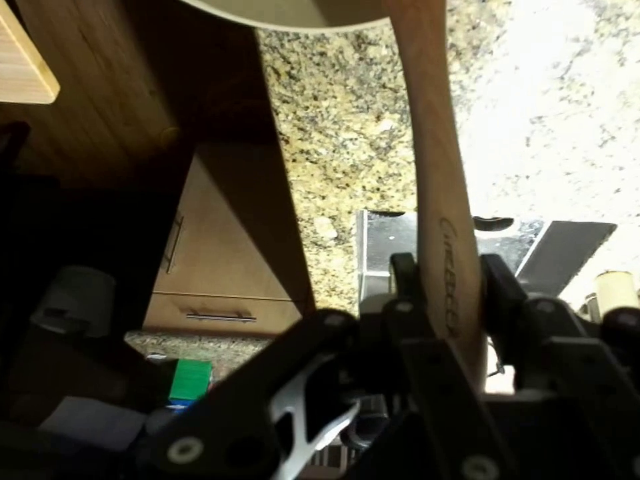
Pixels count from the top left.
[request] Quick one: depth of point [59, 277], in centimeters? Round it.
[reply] ~312 cm
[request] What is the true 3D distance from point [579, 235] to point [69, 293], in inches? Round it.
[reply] ~118 in
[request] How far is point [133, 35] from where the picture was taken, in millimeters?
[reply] ~1564 mm
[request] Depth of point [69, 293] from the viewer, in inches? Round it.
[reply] ~121 in
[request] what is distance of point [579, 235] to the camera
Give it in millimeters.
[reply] ~781 mm
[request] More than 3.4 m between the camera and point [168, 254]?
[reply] nope
